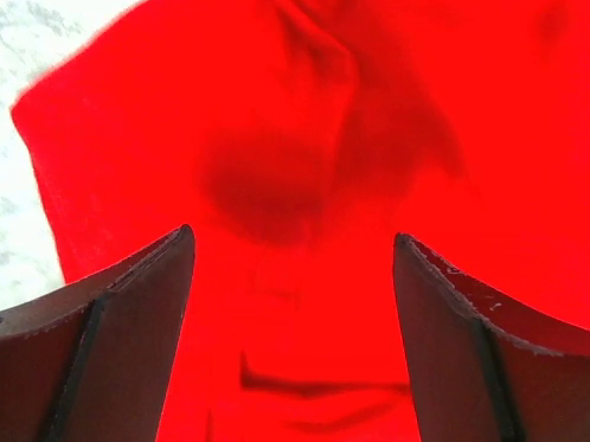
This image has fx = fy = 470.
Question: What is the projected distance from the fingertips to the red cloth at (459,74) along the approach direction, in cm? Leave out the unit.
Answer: 8.3

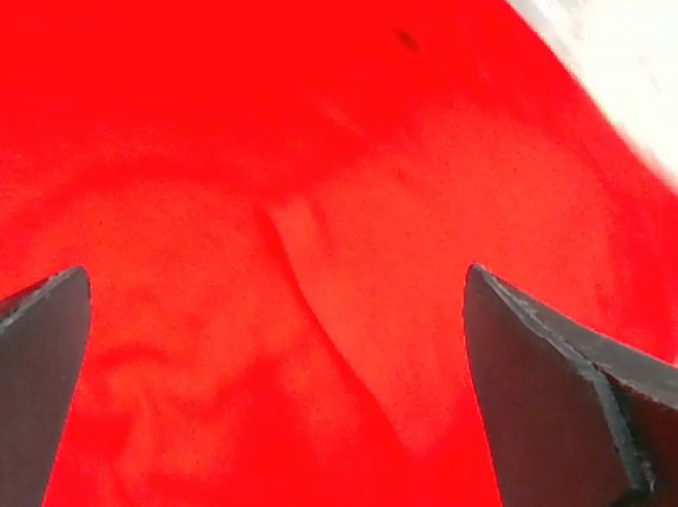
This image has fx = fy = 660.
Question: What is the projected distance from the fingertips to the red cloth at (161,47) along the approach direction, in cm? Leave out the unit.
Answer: 21.0

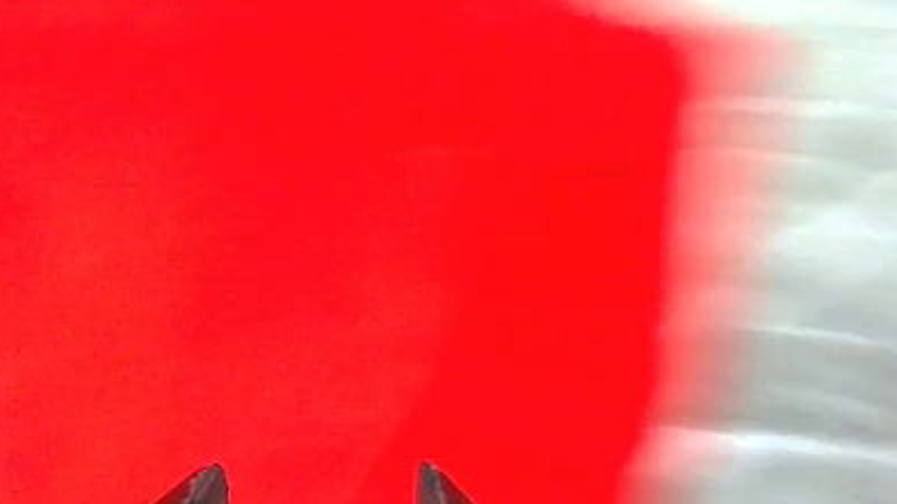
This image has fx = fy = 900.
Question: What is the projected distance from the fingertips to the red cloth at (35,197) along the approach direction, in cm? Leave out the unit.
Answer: 12.9

